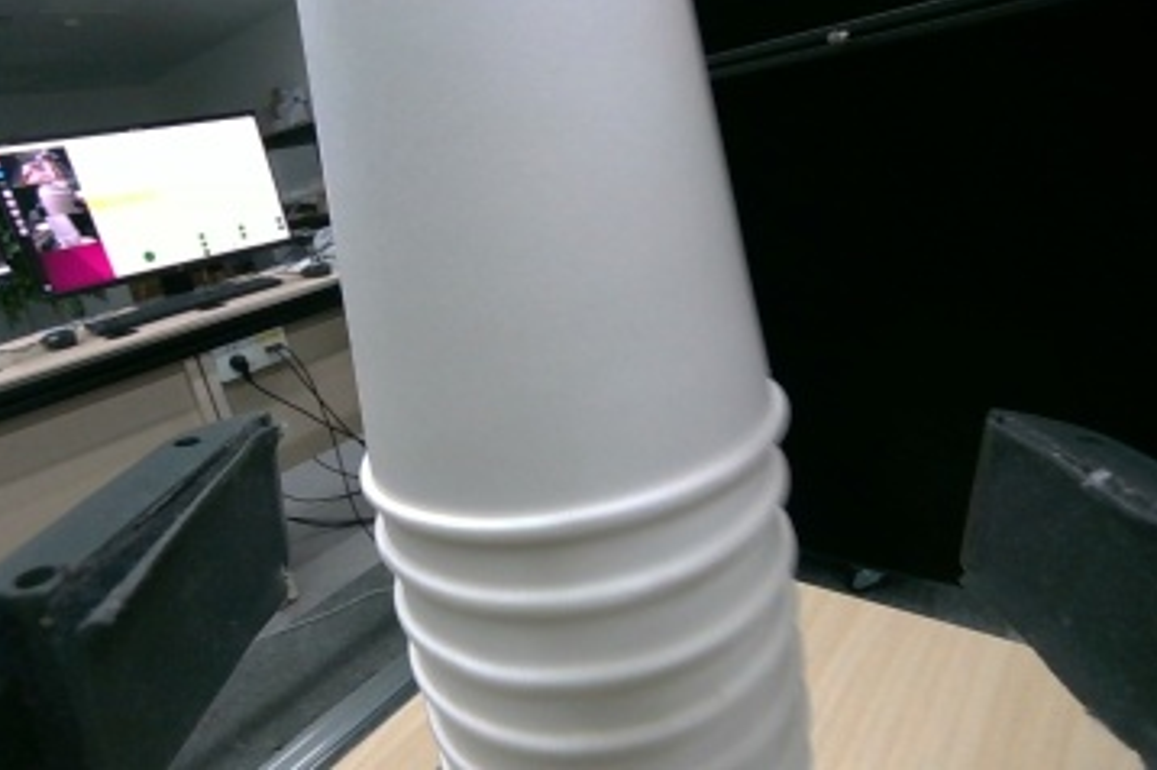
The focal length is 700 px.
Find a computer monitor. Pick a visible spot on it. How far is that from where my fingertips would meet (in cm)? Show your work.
Where the fingertips would meet: pixel (628, 429), depth: about 11.4 cm
Computer monitor: pixel (147, 198), depth: about 160.2 cm
Forward = object depth - fingertip depth = 160.2 - 11.4 = 148.8 cm
Right of the fingertips: about -97.9 cm
Down from the fingertips: about -43.0 cm
Distance = sqrt(forward^2 + right^2 + down^2) = sqrt(148.8^2 + (-97.9)^2 + (-43.0)^2) = 183.2 cm
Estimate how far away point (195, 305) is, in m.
1.565
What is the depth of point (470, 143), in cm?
10.0
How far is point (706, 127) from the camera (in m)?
0.117
